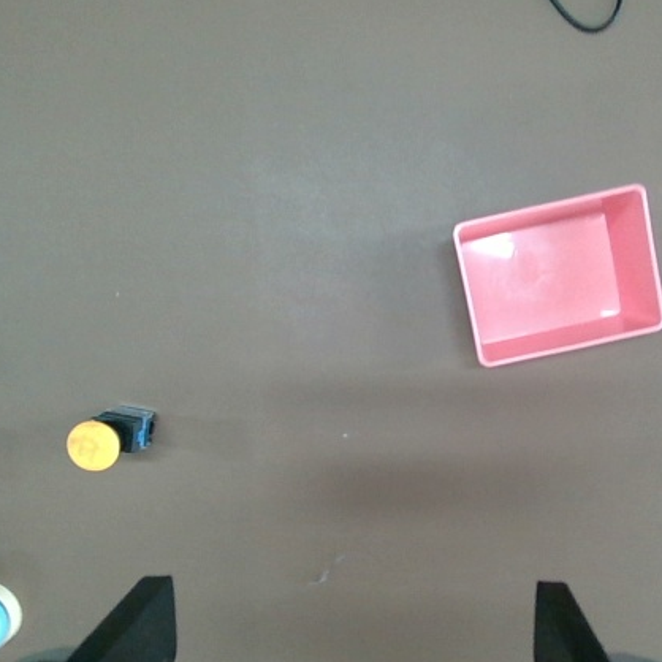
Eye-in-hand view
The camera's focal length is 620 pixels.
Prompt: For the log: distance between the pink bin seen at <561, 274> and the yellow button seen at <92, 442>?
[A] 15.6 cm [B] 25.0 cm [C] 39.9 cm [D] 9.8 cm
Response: C

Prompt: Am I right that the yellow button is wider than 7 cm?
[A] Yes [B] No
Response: B

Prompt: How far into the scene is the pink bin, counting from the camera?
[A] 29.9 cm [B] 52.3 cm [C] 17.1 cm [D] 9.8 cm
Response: B

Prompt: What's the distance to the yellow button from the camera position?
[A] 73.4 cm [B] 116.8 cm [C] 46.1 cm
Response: C

